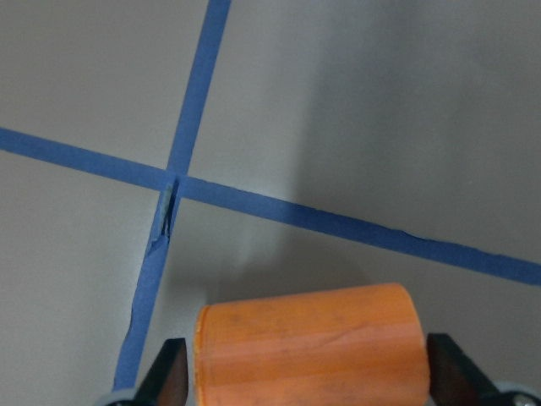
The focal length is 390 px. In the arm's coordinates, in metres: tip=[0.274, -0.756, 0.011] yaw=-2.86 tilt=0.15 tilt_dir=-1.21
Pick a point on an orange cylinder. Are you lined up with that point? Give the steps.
Orange cylinder: at (309, 333)
Spot straight below the gripper: (303, 345)
Gap right in the image ≈ 0.002 m
Gap up in the image ≈ 0.011 m
Image right, in the arm's axes = (cos(yaw), sin(yaw)) = (cos(-2.86), sin(-2.86)) = (-0.961, -0.278)
Image up, in the arm's axes = (-sin(yaw), cos(yaw)) = (0.278, -0.961)
Move = gap right × image right + gap up × image up = 0.002 × (-0.961, -0.278) + 0.011 × (0.278, -0.961) = (0.001, -0.011) m
Target = tip + move = (0.274, -0.756) + (0.001, -0.011) = (0.275, -0.767) m
Distance to move = √(0.001² + (-0.011)²) = 0.011 m
Lined up (within 0.02 m)? 0.011 < 0.02, so yes
